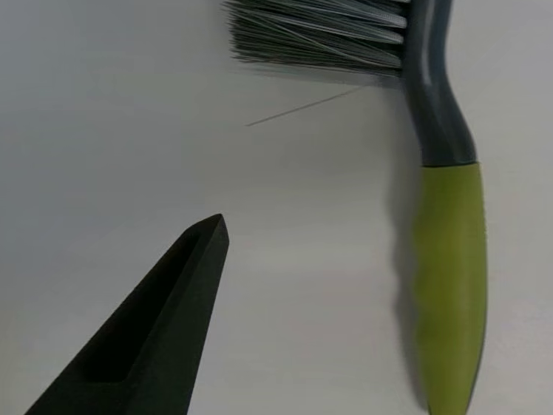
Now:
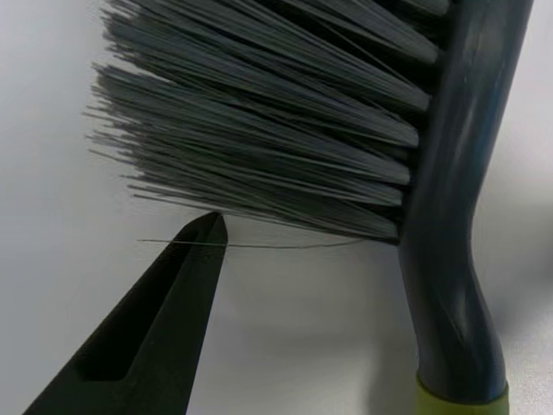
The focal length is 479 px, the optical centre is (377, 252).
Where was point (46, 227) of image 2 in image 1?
[159, 102]
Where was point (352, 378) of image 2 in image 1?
[377, 189]
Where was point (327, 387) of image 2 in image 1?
[361, 197]
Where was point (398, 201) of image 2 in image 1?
[399, 43]
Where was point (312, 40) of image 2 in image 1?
out of view
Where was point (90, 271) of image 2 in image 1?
[192, 131]
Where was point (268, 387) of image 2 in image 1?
[321, 201]
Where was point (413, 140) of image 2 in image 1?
out of view
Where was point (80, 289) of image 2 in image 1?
[186, 144]
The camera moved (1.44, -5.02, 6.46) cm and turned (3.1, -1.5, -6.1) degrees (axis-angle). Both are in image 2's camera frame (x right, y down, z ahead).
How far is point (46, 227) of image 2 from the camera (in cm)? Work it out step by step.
In image 1: (159, 102)
Lens distortion: small
Without the rotation = (159, 102) rotated by (-3.1, 1.5, 6.1) degrees = (193, 111)
Parallax in x = 193 − 46 = 147 px
Pixels from centre = 193 − 377 = -184 px
Depth = (focal length × move right − pixels from centre × move ahead) / parallax = (479 × 1.44 − (-184) × 6.46) / 147 = (689.76 − (-1188.64)) / 147 = 1878.4 / 147 = 12.8 cm
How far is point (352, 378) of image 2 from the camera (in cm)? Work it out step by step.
In image 1: (377, 189)
Lens distortion: small
Without the rotation = (377, 189) rotated by (-3.1, 1.5, 6.1) degrees = (395, 216)
Parallax in y = 216 − 378 = -162 px
Pixels from centre = 216 − 252 = -36 px
Depth = (focal length × move down − pixels from centre × move ahead) / parallax = (479 × (-5.02) − (-36) × 6.46) / (-162) = (-2404.58 − (-232.56)) / (-162) = -2172.02 / (-162) = 13.4 cm
